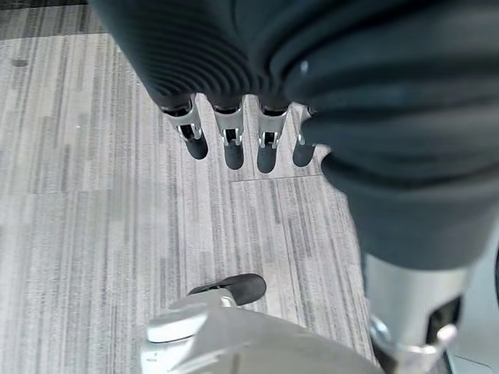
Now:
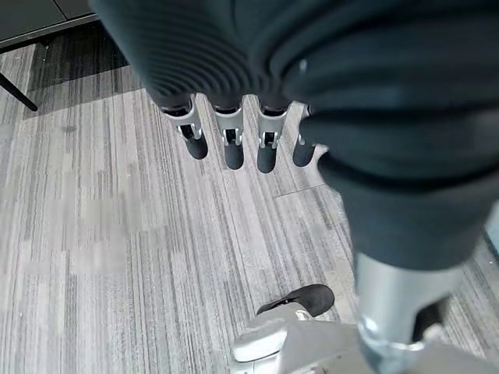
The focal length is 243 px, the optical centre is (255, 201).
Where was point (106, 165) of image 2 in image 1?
[54, 111]
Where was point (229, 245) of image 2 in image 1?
[174, 222]
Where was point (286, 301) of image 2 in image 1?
[217, 287]
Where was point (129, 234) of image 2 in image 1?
[67, 191]
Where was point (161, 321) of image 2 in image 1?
[86, 288]
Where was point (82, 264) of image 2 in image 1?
[10, 215]
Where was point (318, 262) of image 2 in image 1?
[259, 253]
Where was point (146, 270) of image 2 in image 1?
[79, 233]
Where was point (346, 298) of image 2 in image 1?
[278, 290]
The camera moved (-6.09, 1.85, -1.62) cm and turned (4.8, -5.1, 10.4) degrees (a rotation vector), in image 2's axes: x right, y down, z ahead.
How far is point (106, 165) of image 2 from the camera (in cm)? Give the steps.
Same point in image 1: (54, 111)
Lens distortion: small
Without the rotation = (54, 111) rotated by (-4.8, 5.1, -10.4) degrees = (82, 171)
Disparity in x = 82 - 106 = -24 px
Pixels from centre = 82 - 255 = -173 px
Depth = (focal length × move right - pixels from centre × move ahead) / disparity = (243 × (-6.09) - (-173) × (-1.62)) / (-24) = (-1479.87 - 280.26) / (-24) = -1760.13 / (-24) = 73.3 cm
